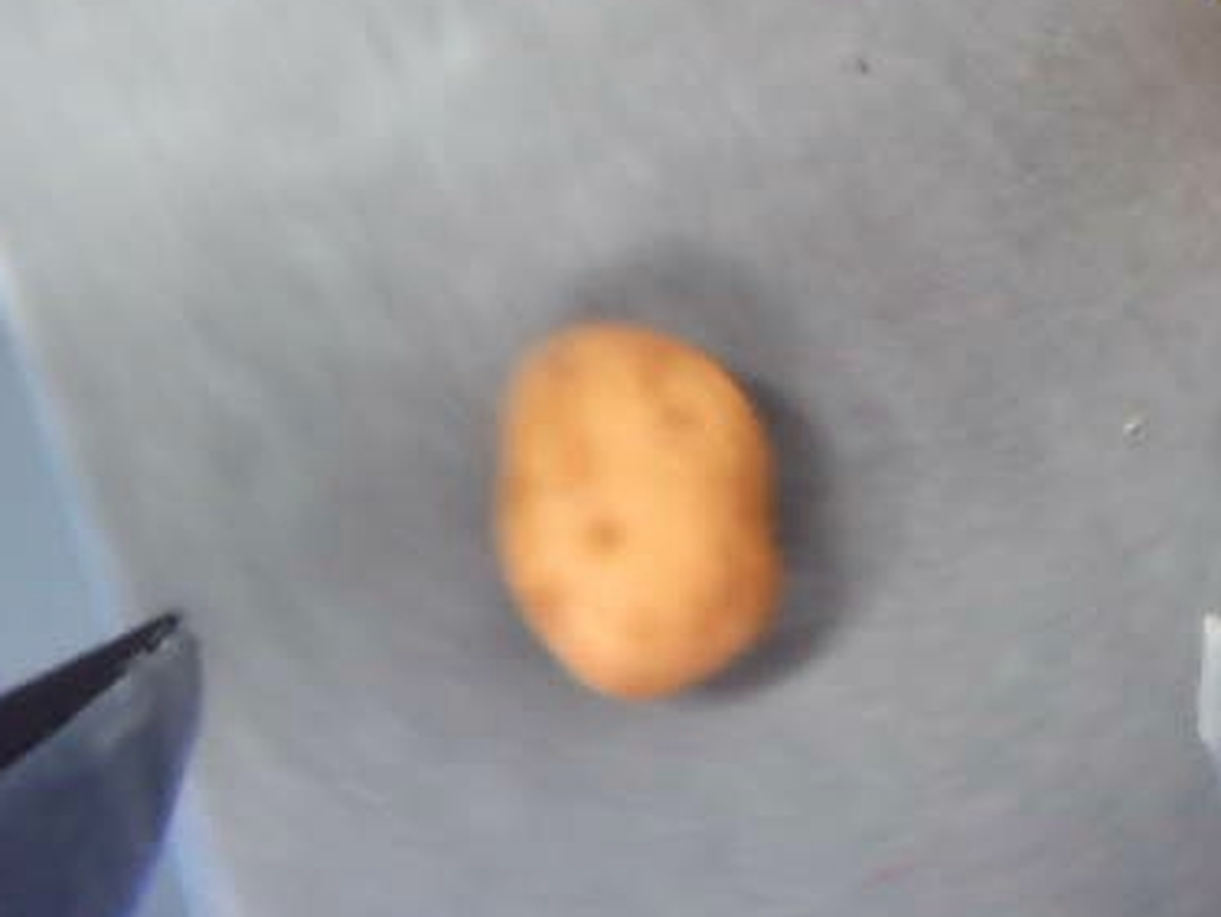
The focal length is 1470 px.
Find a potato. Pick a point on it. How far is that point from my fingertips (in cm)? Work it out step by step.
Where the fingertips would meet: at (730, 651), depth ≈ 13.4 cm
Potato: at (634, 500), depth ≈ 31.4 cm
Ahead = object depth - fingertip depth = 31.4 - 13.4 = 18.0 cm
Right of the fingertips ≈ -2.1 cm
Down from the fingertips ≈ 0.3 cm
Straight-line distance = √(ahead² + right² + down²) = √(18.0² + (-2.1)² + 0.3²) = 18.1 cm
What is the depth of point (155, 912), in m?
0.36
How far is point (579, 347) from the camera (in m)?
0.34
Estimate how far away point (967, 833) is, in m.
0.32
